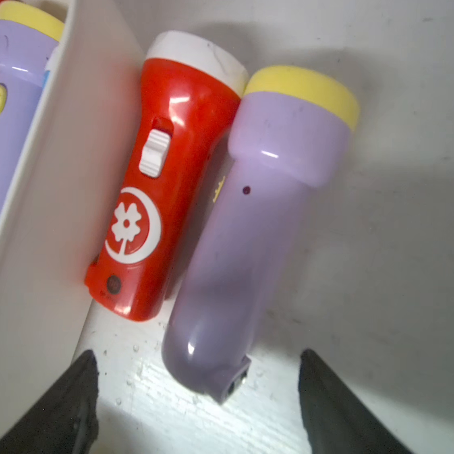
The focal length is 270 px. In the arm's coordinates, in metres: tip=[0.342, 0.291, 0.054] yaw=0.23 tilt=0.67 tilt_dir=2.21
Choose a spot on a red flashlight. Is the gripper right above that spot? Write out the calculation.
Red flashlight: at (194, 78)
Spot straight below the gripper: (206, 356)
Offset right in the picture ≈ -0.002 m
Offset up in the picture ≈ 0.098 m
Picture right, in the arm's axes = (cos(yaw), sin(yaw)) = (cos(0.23), sin(0.23)) = (0.974, 0.228)
Picture up, in the arm's axes = (-sin(yaw), cos(yaw)) = (-0.228, 0.974)
Move = offset right × picture right + offset up × picture up = -0.002 × (0.974, 0.228) + 0.098 × (-0.228, 0.974) = (-0.024, 0.095) m
Goal = tip + move = (0.342, 0.291) + (-0.024, 0.095) = (0.318, 0.386) m
Length of the move = √((-0.024)² + 0.095²) = 0.098 m
Lined up (within 0.02 m)? 0.098 ≥ 0.02, so no
